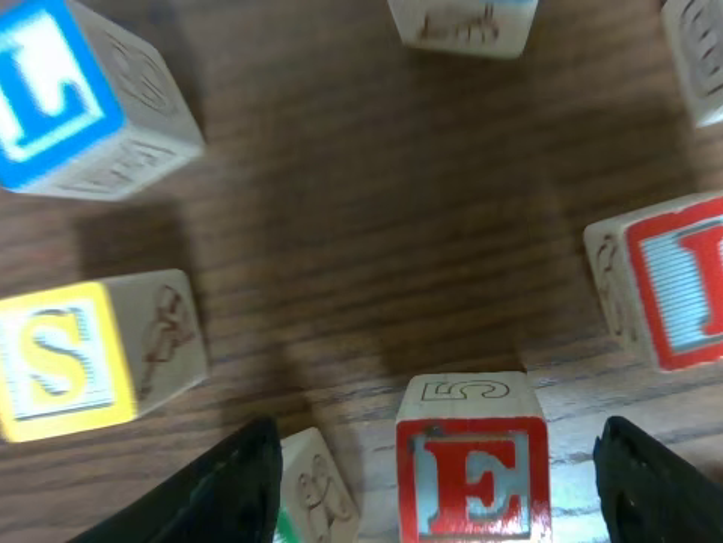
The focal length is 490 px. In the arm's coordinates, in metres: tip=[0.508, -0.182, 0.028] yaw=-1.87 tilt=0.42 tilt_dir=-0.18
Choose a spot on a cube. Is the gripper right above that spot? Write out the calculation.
Cube: at (472, 429)
Going straight down, the gripper lands at: (429, 445)
Error right in the picture ≈ 0.008 m
Error up in the picture ≈ 0.004 m
Picture right, in the arm's axes = (cos(yaw), sin(yaw)) = (cos(-1.87), sin(-1.87)) = (-0.295, -0.956)
Picture up, in the arm's axes = (-sin(yaw), cos(yaw)) = (0.956, -0.295)
Move = error right · picture right + error up · picture up = 0.008 · (-0.295, -0.956) + 0.004 · (0.956, -0.295) = (0.001, -0.009) m
Target = tip + move = (0.508, -0.182) + (0.001, -0.009) = (0.509, -0.191) m
Length of the move = √(0.001² + (-0.009)²) = 0.009 m
Lined up (within 0.02 m)? 0.009 < 0.02, so yes
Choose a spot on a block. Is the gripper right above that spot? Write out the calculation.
Block: at (74, 110)
Going straight down, the gripper lands at: (429, 445)
Error right in the picture ≈ -0.070 m
Error up in the picture ≈ 0.064 m
Picture right, in the arm's axes = (cos(yaw), sin(yaw)) = (cos(-1.87), sin(-1.87)) = (-0.295, -0.956)
Picture up, in the arm's axes = (-sin(yaw), cos(yaw)) = (0.956, -0.295)
Move = error right · picture right + error up · picture up = -0.070 · (-0.295, -0.956) + 0.064 · (0.956, -0.295) = (0.082, 0.048) m
Target = tip + move = (0.508, -0.182) + (0.082, 0.048) = (0.590, -0.134) m
Length of the move = √(0.082² + 0.048²) = 0.095 m
Lined up (within 0.02 m)? 0.095 ≥ 0.02, so no
